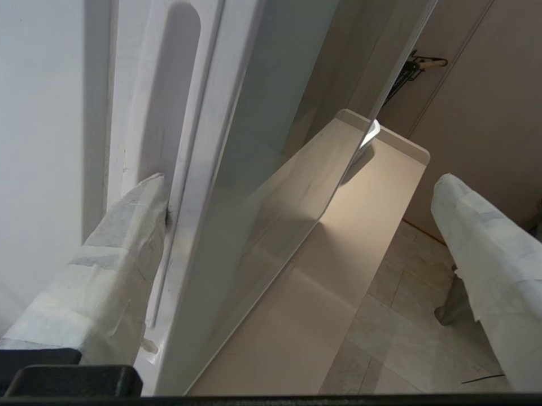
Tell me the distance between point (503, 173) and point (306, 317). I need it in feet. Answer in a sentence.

The vector from point (503, 173) to point (306, 317) has a length of 5.8 ft.

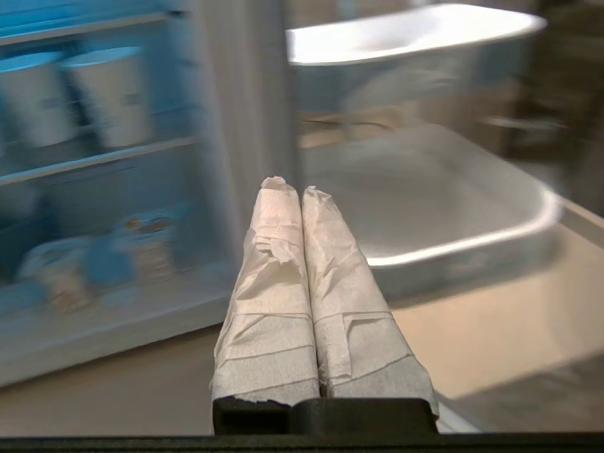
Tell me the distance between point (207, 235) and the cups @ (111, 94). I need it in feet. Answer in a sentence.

The vector from point (207, 235) to the cups @ (111, 94) has a length of 0.7 ft.

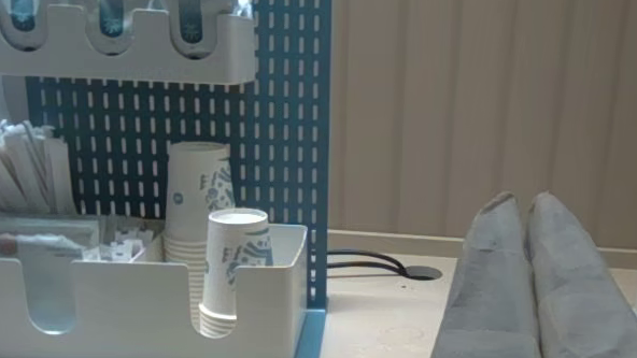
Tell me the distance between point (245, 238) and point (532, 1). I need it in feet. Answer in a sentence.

The vector from point (245, 238) to point (532, 1) has a length of 1.7 ft.

